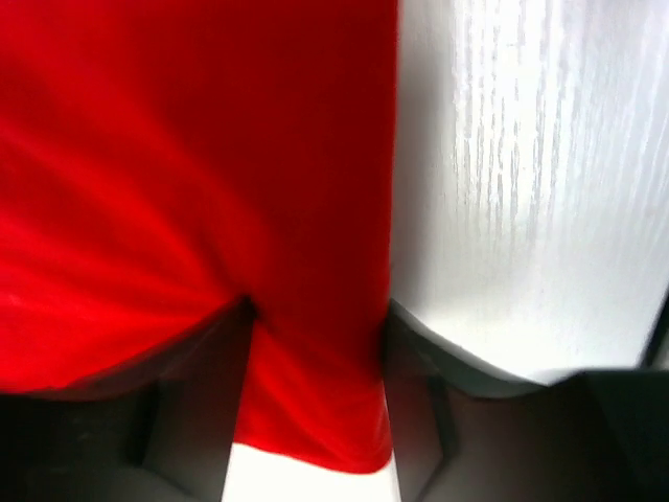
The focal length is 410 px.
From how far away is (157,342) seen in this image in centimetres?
16.3

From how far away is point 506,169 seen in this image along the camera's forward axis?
11.5cm

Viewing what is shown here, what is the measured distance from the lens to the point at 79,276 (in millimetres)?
147

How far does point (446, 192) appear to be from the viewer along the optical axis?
121 mm

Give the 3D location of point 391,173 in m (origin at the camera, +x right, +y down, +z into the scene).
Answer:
(0.017, -0.024, 0.115)

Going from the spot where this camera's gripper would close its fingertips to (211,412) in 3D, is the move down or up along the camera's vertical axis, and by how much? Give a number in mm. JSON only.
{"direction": "down", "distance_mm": 22}

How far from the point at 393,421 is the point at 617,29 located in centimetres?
11.4

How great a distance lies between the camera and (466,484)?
0.222 feet

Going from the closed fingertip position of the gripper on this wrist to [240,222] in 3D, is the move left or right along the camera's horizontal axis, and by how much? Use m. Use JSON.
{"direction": "left", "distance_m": 0.022}

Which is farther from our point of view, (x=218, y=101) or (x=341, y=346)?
(x=341, y=346)

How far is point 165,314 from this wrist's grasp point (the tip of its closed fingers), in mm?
57

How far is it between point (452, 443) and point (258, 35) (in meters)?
0.095

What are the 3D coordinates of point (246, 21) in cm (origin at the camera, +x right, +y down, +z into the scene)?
(-1.9, -5.5, 9.4)

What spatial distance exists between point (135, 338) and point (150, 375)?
9.7 cm

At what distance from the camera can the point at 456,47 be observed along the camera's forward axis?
0.098 meters

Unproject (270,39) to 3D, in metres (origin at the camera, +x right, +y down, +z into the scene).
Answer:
(-0.014, -0.052, 0.096)

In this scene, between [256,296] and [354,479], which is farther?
[354,479]

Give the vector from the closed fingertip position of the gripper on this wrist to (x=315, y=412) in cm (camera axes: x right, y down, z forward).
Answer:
(0.0, 4.5, 1.4)

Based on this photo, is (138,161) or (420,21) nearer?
(420,21)

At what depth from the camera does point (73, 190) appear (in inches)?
5.01

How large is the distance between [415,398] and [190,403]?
4.9cm

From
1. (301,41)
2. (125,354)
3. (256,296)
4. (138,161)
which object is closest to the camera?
(301,41)

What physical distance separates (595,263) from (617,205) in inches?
0.83

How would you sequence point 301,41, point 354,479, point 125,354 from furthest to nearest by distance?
1. point 354,479
2. point 125,354
3. point 301,41

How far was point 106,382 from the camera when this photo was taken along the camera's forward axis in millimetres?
74

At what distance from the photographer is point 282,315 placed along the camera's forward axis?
0.142 m

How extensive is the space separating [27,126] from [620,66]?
158 mm
